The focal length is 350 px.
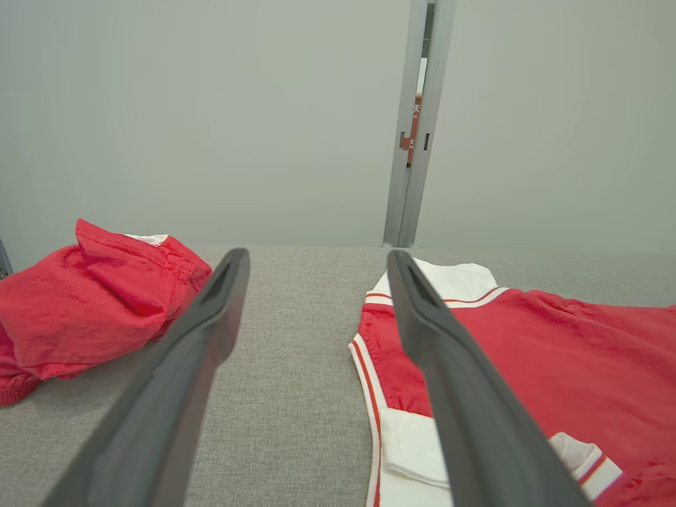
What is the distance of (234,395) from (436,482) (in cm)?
14.9

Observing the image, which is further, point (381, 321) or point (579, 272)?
point (579, 272)

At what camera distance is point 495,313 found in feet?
1.177

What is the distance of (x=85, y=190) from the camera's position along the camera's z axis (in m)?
0.734

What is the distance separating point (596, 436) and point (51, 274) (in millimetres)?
406

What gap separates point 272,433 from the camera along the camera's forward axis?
0.784 feet

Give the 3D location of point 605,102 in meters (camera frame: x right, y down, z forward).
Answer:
(0.559, -0.317, 0.741)

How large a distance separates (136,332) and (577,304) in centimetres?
42.3

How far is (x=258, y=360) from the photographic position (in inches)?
11.49

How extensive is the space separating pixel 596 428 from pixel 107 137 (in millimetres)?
892

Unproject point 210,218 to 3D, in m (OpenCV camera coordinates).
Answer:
(-0.304, -0.083, 0.791)

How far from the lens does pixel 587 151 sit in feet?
2.584

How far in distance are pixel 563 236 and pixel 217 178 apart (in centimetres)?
84.1

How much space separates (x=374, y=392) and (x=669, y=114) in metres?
0.940

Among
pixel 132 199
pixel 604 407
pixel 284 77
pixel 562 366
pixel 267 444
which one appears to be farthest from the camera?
pixel 132 199

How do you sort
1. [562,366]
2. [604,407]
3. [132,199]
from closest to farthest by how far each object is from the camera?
[604,407]
[562,366]
[132,199]

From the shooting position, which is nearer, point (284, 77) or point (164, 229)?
point (284, 77)

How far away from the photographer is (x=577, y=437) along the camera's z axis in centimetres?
25.1

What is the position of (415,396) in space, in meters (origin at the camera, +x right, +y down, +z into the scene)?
(0.058, 0.109, 0.270)

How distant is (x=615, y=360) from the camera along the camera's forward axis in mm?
318

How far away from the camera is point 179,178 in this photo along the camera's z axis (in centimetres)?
74.1

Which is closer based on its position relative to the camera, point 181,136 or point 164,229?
point 181,136

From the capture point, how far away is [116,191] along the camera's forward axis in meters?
0.742
